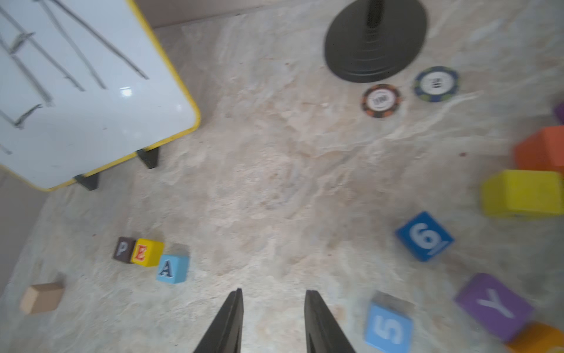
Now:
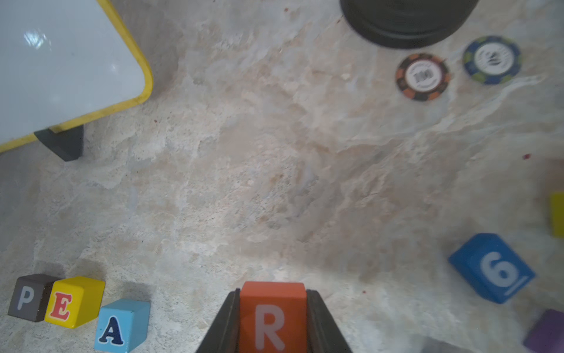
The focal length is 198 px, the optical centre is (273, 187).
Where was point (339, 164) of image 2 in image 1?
[317, 165]
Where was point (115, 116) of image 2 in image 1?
[178, 140]
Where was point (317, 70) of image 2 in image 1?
[305, 101]
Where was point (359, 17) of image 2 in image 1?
[332, 65]
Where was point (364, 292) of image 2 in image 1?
[329, 255]
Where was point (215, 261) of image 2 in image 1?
[230, 232]
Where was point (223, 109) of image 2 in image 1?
[242, 132]
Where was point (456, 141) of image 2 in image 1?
[405, 145]
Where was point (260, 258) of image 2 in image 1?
[259, 230]
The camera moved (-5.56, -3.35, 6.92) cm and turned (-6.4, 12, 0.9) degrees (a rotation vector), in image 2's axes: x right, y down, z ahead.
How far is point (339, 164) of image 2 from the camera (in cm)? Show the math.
Match in image 1: (317, 165)
Lens distortion: small
Corrected for the turn = (317, 165) rotated by (6.4, -12, -0.9) degrees = (275, 143)
Parallax in x = 275 − 339 = -64 px
Pixels from centre = 275 − 273 = 2 px
Depth = (focal length × move right − pixels from centre × move ahead) / parallax = (198 × (-5.56) − 2 × 6.92) / (-64) = (-1100.88 − 13.84) / (-64) = -1114.72 / (-64) = 17.4 cm
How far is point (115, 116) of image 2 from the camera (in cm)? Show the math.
Match in image 1: (178, 140)
Lens distortion: small
Corrected for the turn = (178, 140) rotated by (6.4, -12, -0.9) degrees = (114, 109)
Parallax in y = 109 − 116 = -7 px, too small to triangulate
Depth by eye ≈ 21.1 cm
